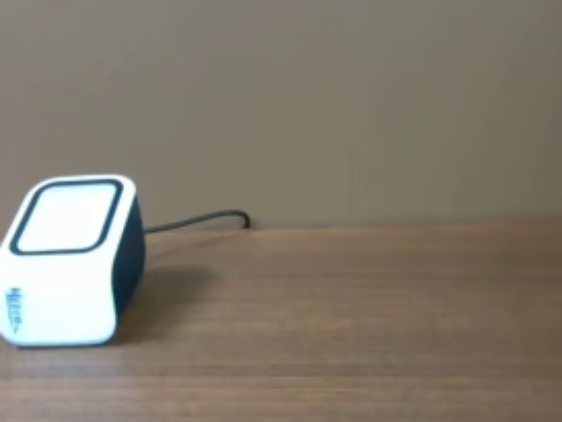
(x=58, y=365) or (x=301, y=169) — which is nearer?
(x=58, y=365)

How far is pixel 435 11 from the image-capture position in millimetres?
545

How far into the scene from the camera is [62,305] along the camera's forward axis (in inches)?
18.44

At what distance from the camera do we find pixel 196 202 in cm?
64.0

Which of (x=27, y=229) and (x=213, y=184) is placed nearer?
(x=27, y=229)

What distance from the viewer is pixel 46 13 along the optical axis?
0.587 metres

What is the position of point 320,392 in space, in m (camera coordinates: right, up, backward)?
(0.024, -0.111, -0.404)

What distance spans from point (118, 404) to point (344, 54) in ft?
1.090

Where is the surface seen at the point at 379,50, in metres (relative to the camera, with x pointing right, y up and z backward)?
(0.083, 0.134, -0.562)

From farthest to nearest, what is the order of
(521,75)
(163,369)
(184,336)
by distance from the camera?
(521,75) > (184,336) > (163,369)

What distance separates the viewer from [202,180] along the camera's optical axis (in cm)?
63.1

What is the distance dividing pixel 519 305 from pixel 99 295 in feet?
0.972

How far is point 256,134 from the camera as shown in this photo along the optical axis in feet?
1.989

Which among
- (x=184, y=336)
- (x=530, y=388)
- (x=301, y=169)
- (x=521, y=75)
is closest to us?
(x=530, y=388)

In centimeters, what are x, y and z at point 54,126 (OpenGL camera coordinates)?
(-20.4, 7.6, -62.7)

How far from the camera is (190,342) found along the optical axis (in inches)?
18.50

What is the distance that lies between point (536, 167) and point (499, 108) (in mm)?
66

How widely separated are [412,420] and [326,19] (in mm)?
337

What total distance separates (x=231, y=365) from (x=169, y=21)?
29.9cm

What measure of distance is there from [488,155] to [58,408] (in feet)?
1.320

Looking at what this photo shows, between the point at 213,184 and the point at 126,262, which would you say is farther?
the point at 213,184

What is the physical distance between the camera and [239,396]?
0.409 metres

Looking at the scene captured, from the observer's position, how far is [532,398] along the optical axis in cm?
37.6
